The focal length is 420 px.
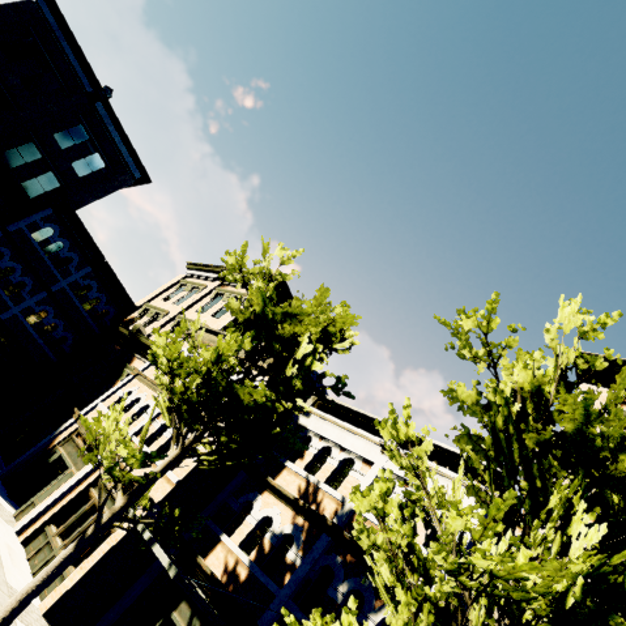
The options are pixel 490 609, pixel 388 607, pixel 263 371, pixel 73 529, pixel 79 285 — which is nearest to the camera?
pixel 490 609

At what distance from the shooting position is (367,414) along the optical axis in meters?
14.4

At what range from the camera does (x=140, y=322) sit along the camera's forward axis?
26794 mm

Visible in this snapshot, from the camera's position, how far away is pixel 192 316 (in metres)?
24.8

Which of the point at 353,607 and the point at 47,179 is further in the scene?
the point at 47,179

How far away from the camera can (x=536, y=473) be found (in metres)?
6.52

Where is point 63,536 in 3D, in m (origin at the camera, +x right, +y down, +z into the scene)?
(-7.70, 6.80, 13.53)

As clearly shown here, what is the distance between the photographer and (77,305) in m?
25.8

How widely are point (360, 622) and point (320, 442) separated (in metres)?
5.38

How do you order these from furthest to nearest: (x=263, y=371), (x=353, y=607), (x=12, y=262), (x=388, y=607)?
(x=12, y=262), (x=263, y=371), (x=388, y=607), (x=353, y=607)

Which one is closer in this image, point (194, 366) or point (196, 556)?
point (194, 366)

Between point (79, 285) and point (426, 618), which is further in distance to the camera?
point (79, 285)

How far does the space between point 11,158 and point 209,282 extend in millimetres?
13195

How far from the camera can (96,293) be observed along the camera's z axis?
2647 cm

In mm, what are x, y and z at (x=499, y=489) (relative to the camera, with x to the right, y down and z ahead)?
(4970, 4633, 11626)

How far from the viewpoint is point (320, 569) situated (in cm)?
1138

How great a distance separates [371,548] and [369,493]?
2.76ft

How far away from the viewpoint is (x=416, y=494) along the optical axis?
8.79 m

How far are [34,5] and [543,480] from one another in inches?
1238

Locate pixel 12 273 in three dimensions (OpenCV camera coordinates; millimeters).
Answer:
(-17017, -2313, 23483)

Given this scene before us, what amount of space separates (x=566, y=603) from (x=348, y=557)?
730cm

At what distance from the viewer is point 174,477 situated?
13.3m

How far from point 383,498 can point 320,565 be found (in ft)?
17.8
